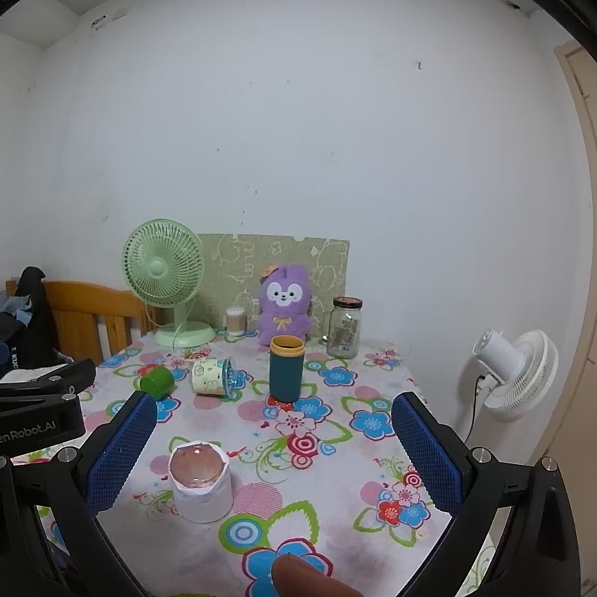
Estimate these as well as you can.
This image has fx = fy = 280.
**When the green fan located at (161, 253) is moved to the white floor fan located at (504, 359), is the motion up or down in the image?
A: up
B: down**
B

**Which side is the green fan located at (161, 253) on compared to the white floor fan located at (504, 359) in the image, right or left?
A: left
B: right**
A

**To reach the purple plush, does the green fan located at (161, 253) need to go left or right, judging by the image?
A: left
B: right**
B

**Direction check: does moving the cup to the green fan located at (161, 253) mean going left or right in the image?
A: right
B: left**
B

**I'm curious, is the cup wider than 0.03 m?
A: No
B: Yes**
B

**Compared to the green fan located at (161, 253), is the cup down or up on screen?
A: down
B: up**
A

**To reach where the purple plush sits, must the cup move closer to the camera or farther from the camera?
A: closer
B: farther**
B

